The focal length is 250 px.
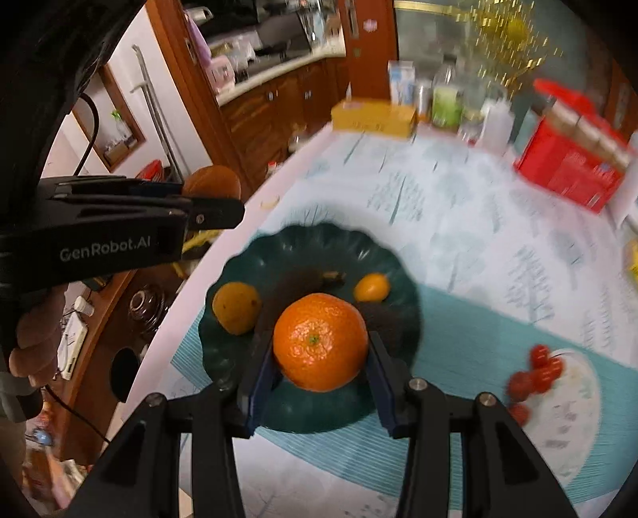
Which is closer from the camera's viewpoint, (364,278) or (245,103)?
(364,278)

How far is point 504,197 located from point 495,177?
5.9 centimetres

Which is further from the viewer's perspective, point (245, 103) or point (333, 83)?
point (333, 83)

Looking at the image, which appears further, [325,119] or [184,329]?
[325,119]

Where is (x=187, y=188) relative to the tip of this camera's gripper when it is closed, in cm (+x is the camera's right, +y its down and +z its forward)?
(-8.6, -9.1, 0.3)

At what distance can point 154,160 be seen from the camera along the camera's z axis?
0.943 m

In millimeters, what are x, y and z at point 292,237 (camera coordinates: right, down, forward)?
(-35, -47, 304)

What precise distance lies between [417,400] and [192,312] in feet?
0.997

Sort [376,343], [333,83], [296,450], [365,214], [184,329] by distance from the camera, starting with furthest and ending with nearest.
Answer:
[333,83]
[365,214]
[184,329]
[296,450]
[376,343]

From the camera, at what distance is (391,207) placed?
0.335 meters

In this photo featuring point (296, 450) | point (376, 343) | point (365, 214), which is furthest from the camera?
point (365, 214)

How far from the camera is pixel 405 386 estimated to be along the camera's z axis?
0.077 meters

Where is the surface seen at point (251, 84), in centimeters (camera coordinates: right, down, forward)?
(-36.6, -101.7, 97.6)

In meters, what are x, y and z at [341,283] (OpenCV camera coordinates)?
(0.024, 0.011, 0.274)

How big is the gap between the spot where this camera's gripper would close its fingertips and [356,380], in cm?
11.0

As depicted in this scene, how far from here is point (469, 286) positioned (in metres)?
0.254

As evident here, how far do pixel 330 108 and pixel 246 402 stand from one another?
2.259 meters

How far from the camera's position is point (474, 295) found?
24.7 centimetres

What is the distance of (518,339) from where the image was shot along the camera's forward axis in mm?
207

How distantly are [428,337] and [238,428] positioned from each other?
0.222m

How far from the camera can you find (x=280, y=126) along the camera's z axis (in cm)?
134.7

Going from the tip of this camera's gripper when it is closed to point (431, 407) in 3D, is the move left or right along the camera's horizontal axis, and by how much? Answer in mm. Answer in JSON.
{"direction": "right", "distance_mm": 34}

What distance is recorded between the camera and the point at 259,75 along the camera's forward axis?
102.9 cm

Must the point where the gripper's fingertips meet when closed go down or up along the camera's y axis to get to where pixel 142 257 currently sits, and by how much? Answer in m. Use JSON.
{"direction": "up", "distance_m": 0.042}

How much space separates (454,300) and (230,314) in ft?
0.802

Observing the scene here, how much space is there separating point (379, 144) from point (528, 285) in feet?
1.239

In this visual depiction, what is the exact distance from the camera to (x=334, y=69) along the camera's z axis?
147.0 centimetres
